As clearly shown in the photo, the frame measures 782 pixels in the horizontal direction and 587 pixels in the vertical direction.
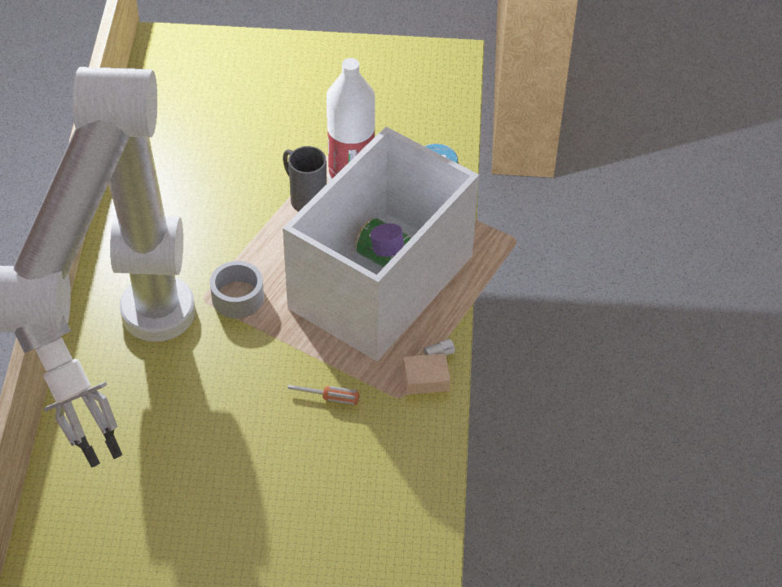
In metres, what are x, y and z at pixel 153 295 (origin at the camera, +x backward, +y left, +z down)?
(-2.727, 0.411, 0.004)

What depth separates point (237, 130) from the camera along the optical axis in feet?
10.234

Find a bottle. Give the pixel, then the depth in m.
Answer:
(349, 116), 2.831 m

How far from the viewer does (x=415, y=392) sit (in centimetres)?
271.9

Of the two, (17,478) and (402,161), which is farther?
(402,161)

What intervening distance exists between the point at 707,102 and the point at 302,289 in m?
2.045

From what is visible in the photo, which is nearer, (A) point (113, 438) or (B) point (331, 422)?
(A) point (113, 438)

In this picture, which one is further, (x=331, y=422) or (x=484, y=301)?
(x=484, y=301)

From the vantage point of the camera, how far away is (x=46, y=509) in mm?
2570

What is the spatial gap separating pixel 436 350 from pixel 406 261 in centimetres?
18.8

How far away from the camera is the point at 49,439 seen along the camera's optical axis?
265.5 cm

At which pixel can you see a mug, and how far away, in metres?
(305, 174), 2.896 metres

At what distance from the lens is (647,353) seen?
12.723 ft

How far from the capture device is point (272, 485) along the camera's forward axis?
260.4 centimetres

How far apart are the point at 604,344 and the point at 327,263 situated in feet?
4.601

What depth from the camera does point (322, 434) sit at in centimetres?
266.8

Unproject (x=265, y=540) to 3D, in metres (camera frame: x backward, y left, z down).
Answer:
(-2.540, 0.202, 0.397)

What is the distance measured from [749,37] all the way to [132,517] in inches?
108.34

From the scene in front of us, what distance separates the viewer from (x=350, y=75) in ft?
9.157
